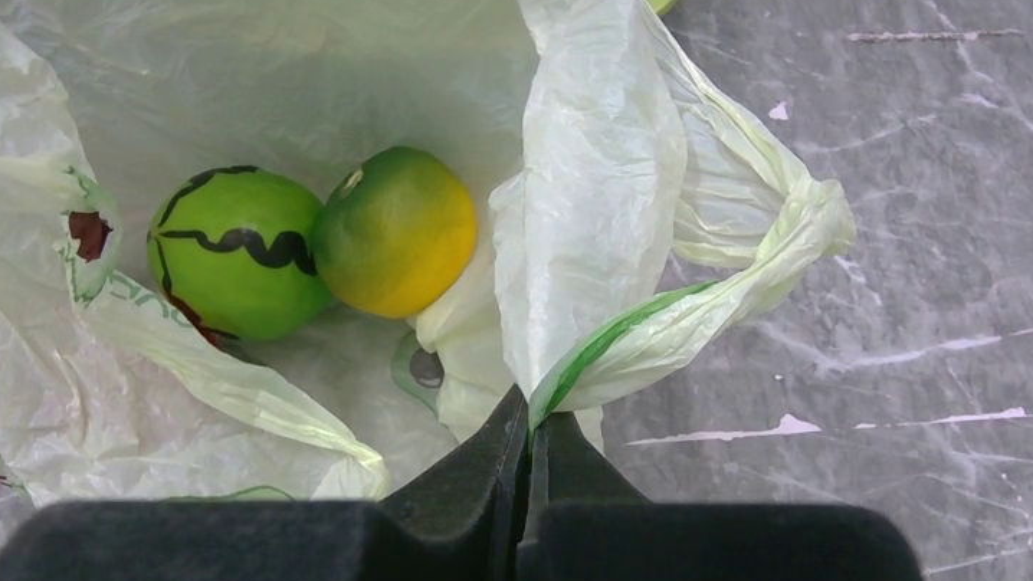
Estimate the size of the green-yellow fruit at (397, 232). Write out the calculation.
True size ≈ 7.1 cm
Edges: (335, 295), (455, 175)
Size in the image = √((455 − 335)² + (295 − 175)²) = 170 px
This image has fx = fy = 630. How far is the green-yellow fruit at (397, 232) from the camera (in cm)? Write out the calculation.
Distance = focal length × true size ÷ size in the image = 630 × 7.1 ÷ 170 = 26.3 cm
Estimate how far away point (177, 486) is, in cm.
20.3
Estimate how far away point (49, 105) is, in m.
0.175
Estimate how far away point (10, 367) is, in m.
0.188
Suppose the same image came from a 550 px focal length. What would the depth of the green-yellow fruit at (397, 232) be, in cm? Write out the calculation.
Distance = focal length × true size ÷ size in the image = 550 × 7.1 ÷ 170 = 23.0 cm
